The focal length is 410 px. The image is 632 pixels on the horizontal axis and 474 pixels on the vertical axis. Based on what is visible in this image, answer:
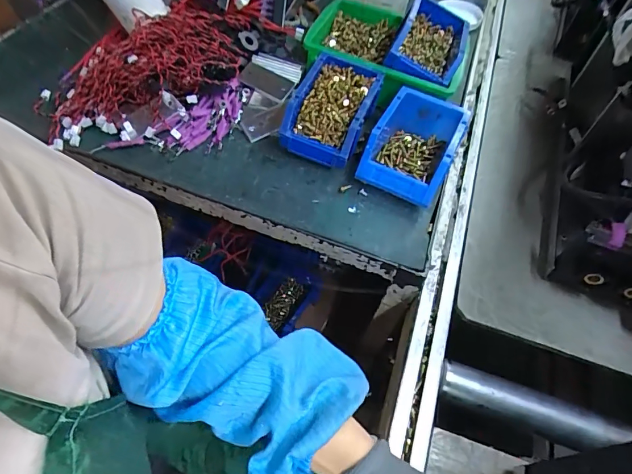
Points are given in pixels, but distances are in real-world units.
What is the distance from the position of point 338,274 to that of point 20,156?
773mm

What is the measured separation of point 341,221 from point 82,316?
358mm

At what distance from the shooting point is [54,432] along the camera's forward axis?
0.650ft

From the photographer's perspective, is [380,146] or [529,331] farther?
[380,146]

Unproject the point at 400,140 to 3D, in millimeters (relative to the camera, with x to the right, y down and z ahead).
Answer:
(128, -146, 616)

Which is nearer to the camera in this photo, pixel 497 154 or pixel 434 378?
pixel 434 378

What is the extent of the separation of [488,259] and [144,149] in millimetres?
503

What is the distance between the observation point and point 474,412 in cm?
46.4

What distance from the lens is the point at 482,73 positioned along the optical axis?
0.85m

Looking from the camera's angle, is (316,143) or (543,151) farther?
(543,151)

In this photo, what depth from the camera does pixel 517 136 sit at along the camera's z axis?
0.73m

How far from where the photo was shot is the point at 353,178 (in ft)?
1.83

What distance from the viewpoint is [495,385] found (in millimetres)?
472

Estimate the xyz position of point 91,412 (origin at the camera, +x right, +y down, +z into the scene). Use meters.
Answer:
(-0.122, 0.096, 0.221)

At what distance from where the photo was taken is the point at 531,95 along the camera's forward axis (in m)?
0.77

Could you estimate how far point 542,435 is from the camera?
463 millimetres

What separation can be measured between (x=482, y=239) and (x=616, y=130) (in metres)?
0.23

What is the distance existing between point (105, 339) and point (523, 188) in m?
0.65

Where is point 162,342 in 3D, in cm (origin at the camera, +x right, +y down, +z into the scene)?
(-11.1, 7.7, 29.5)

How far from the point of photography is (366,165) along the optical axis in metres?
0.55

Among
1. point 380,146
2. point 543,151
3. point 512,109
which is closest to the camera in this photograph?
point 380,146

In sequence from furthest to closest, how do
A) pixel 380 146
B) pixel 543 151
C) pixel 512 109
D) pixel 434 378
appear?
pixel 512 109
pixel 543 151
pixel 380 146
pixel 434 378

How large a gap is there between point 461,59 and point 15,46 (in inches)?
28.32
